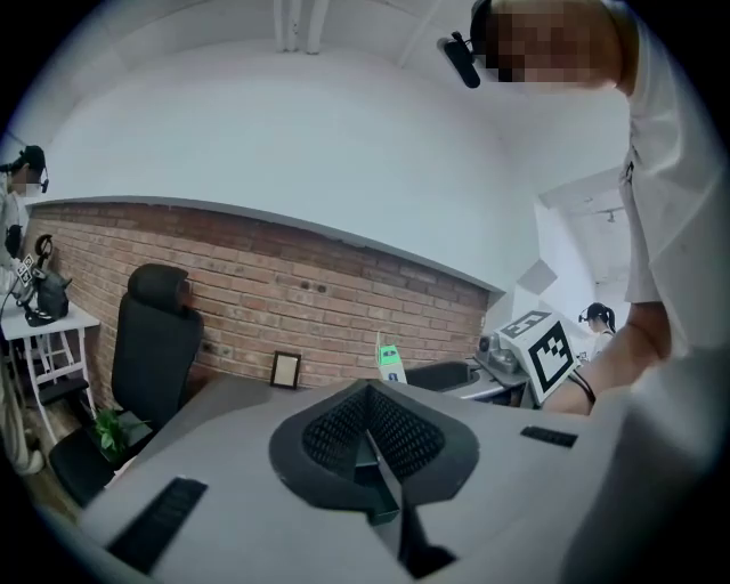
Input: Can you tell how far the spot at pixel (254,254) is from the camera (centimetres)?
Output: It's 67.5cm away.
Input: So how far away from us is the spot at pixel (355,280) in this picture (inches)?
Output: The spot at pixel (355,280) sits about 31.4in away.
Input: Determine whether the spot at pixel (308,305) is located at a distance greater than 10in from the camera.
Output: yes
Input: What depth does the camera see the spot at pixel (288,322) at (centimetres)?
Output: The depth is 71.0cm.
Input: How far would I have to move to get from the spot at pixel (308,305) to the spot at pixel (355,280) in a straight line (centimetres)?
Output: About 24.2cm.
